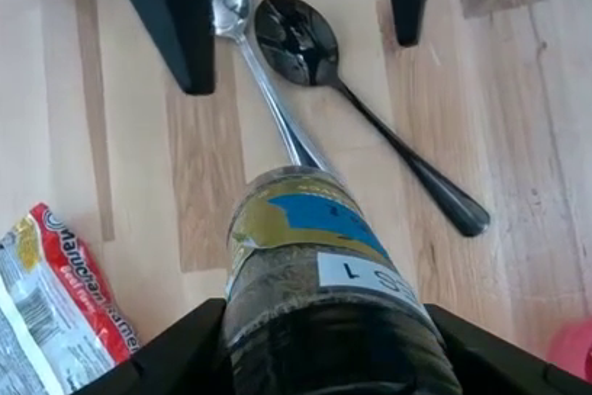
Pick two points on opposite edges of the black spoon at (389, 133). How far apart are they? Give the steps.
Physical span: about 16.9 cm
Edges: (261, 5), (484, 228)
Apparent span = sqrt((484 - 261)^2 + (228 - 5)^2) = 315 px
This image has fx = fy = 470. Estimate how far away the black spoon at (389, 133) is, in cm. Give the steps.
Depth = focal length * physical span / apparent span = 470 * 16.9 / 315 = 25.2 cm
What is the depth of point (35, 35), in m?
0.324
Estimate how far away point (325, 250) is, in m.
0.090
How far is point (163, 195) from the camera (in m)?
0.290
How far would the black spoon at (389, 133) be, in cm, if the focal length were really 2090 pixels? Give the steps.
Depth = focal length * physical span / apparent span = 2090 * 16.9 / 315 = 112.1 cm
